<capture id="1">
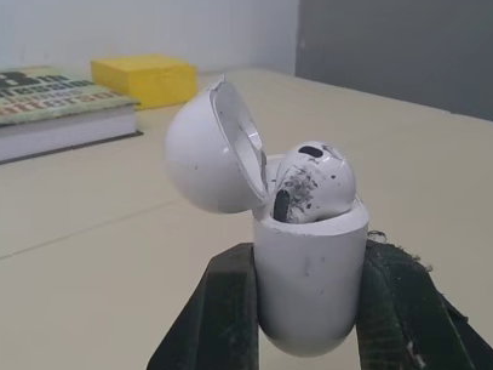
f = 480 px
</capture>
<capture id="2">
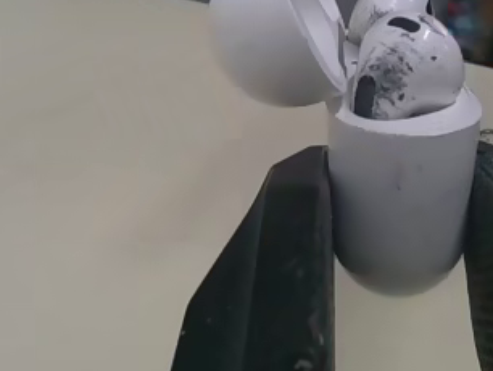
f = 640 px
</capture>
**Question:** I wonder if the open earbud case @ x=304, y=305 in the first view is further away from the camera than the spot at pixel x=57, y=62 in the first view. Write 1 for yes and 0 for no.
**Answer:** 0

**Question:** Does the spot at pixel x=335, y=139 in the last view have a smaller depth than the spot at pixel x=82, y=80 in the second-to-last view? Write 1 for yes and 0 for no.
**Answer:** 1

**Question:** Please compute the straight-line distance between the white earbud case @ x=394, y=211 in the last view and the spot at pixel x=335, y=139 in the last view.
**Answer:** 1.2 centimetres

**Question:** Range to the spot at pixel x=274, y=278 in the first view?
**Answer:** 7.8 centimetres

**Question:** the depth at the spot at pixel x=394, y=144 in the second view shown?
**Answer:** 7.2 centimetres

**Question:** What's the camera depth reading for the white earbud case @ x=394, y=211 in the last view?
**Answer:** 7.7 centimetres

